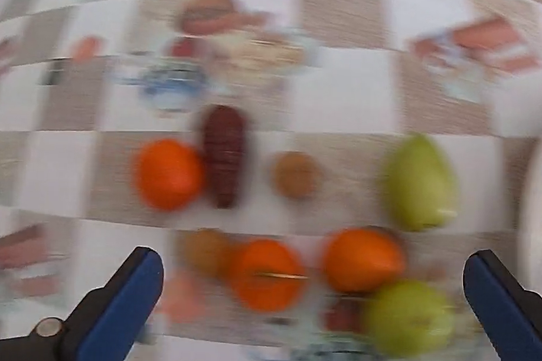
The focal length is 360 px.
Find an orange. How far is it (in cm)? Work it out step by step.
Position in the image: (364, 259)
Edges: (363, 227), (363, 292)
Span in pixels = 292 - 227 = 65 px
Real span ≈ 3.1 cm
Distance = focal length · real span / span in pixels = 360 · 3.1 / 65 = 17.2 cm
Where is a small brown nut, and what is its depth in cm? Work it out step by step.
Position in the image: (296, 171)
Edges: (296, 151), (296, 199)
Span in pixels = 199 - 151 = 48 px
Real span ≈ 2.5 cm
Distance = focal length · real span / span in pixels = 360 · 2.5 / 48 = 18.8 cm
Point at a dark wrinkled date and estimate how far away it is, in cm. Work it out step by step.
Position in the image: (223, 129)
Edges: (223, 105), (226, 207)
Span in pixels = √((226 - 223)² + (207 - 105)²) = 102 px
Real span ≈ 5.5 cm
Distance = focal length · real span / span in pixels = 360 · 5.5 / 102 = 19.4 cm
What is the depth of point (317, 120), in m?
0.22
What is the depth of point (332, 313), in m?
0.18
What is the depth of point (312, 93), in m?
0.23
